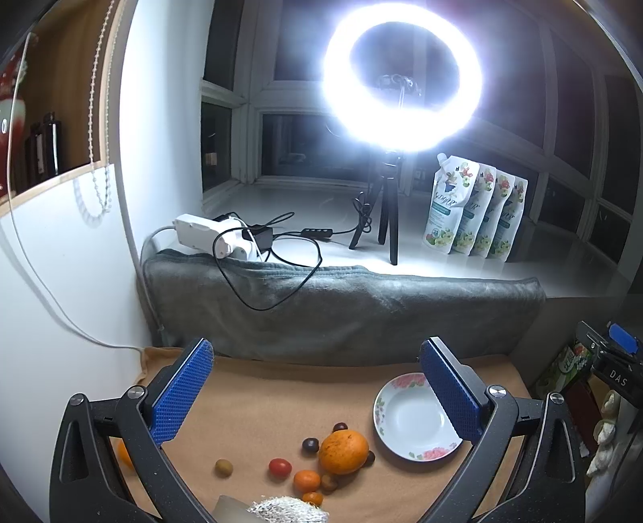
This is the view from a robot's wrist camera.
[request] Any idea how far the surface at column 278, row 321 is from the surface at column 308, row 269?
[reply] 96 mm
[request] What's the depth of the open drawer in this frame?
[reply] not found
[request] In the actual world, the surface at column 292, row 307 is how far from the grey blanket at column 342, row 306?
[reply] 77 mm
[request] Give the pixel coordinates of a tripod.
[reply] column 392, row 209
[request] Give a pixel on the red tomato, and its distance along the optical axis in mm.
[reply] column 280, row 467, 258 mm
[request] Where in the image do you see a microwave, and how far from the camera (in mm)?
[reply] no microwave visible
